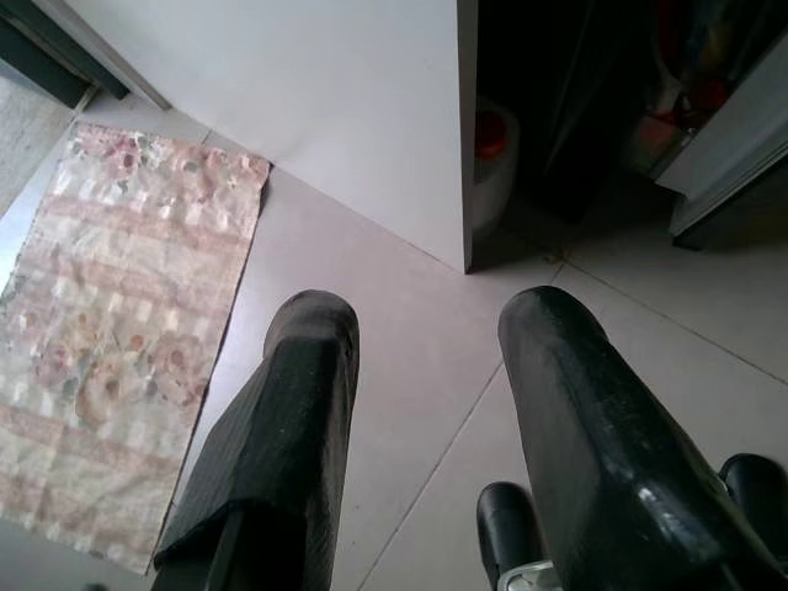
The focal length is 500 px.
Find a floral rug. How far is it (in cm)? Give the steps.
Position in the image: (111, 333)
Edge pixels: (43, 535), (168, 138)
Span in pixels = √((168 - 43)² + (535 - 138)²) = 416 px
True span ≈ 62.6 cm
Distance = focal length × true span / span in pixels = 500 × 62.6 / 416 = 75.2 cm
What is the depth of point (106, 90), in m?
0.85
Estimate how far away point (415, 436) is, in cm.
66.7
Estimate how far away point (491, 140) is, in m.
0.46
